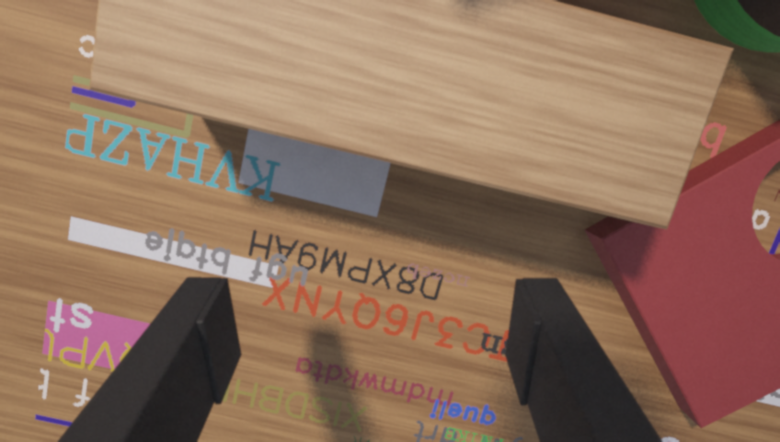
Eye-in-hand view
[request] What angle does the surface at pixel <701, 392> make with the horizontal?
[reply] 0 deg
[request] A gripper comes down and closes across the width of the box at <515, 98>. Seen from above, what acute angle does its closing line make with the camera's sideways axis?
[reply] 75 deg
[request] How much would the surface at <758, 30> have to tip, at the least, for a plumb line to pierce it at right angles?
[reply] 89 deg
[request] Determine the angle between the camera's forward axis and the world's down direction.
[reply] 12 deg
